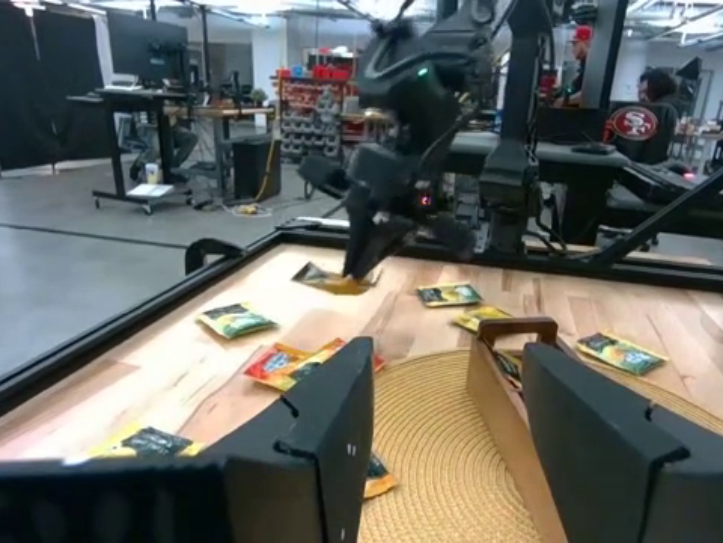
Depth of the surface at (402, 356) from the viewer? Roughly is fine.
465 mm

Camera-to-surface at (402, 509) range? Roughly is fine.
303 mm

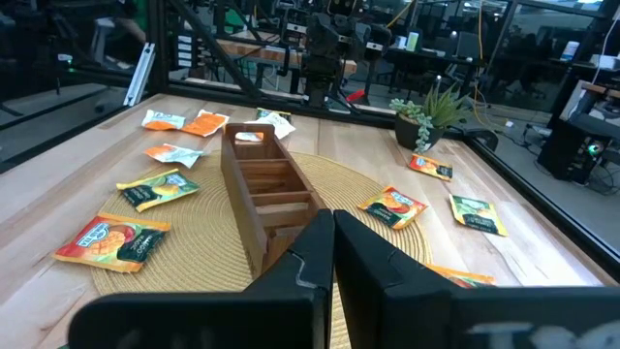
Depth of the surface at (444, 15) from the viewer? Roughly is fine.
3680 mm

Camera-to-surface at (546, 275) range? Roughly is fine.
351 mm

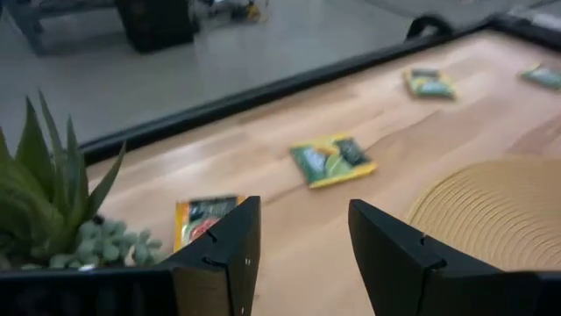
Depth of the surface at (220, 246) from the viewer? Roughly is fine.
67 mm

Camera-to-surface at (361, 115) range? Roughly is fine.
359 mm

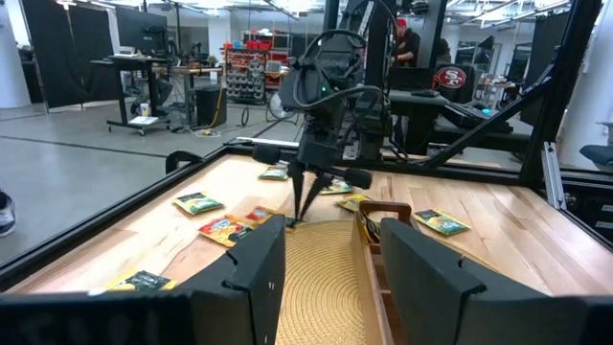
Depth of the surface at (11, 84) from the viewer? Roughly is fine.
3612 mm

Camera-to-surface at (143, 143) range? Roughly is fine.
2990 mm

